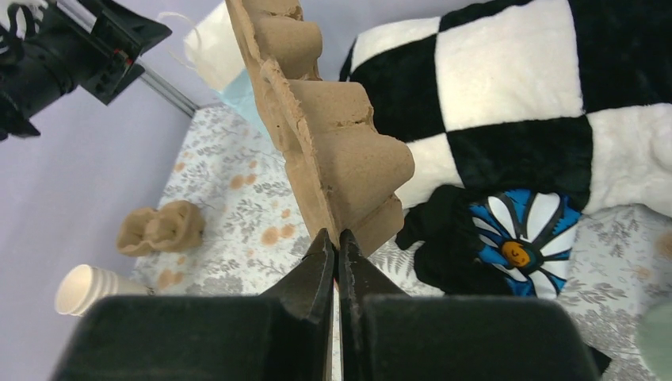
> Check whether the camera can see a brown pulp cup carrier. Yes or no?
yes
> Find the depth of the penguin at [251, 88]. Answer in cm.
No penguin in view, so I can't say.
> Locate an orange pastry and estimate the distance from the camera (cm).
I can't answer that: there isn't an orange pastry in the photo.
